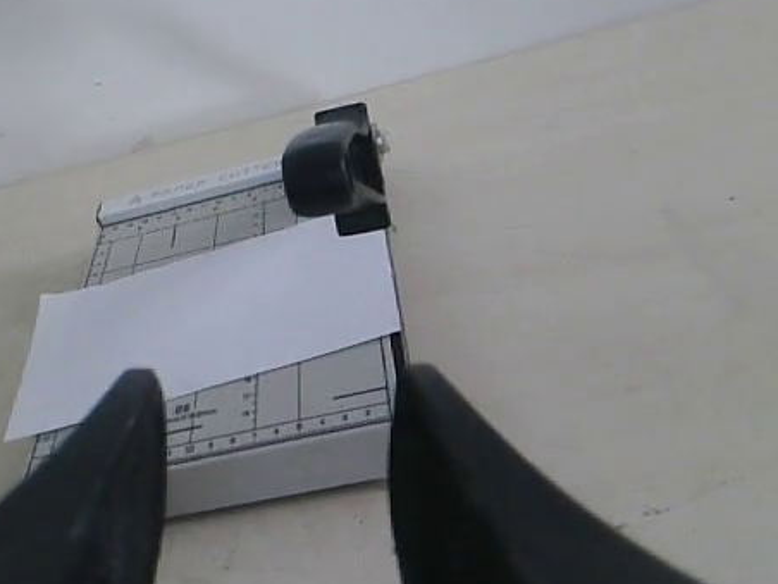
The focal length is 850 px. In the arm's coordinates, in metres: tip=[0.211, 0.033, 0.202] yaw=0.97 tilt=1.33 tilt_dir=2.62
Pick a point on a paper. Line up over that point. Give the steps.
Paper: pixel (293, 295)
Spot straight below the gripper: below the image
Offset right in the image ≈ -0.053 m
Offset up in the image ≈ 0.254 m
Image right, in the arm's axes = (cos(yaw), sin(yaw)) = (cos(0.97), sin(0.97)) = (0.565, 0.825)
Image up, in the arm's axes = (-sin(yaw), cos(yaw)) = (-0.825, 0.565)
Move = offset right × image right + offset up × image up = -0.053 × (0.565, 0.825) + 0.254 × (-0.825, 0.565) = (-0.239, 0.100) m
Target = tip + move = (0.211, 0.033) + (-0.239, 0.100) = (-0.028, 0.133) m
Distance to move = √((-0.239)² + 0.100²) = 0.259 m
Lined up before moving (within 0.02 m)? 0.259 ≥ 0.02, so no
